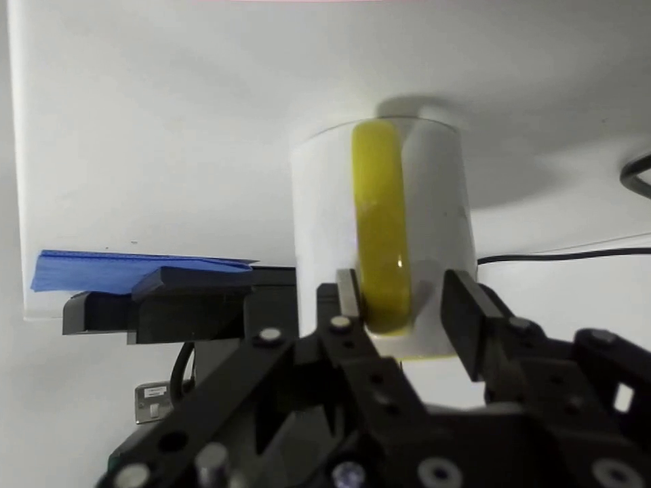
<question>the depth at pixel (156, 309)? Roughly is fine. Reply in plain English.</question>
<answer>By my estimate, pixel (156, 309) is 58 centimeters from the camera.</answer>
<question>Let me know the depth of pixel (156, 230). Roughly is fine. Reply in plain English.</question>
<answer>The z-distance from the camera to pixel (156, 230) is 35 centimeters.</answer>
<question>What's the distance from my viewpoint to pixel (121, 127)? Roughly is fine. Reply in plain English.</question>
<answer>By my estimate, pixel (121, 127) is 19 centimeters from the camera.</answer>
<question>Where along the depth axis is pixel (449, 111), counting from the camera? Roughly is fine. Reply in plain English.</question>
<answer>Pixel (449, 111) sits 19 centimeters from the camera.</answer>
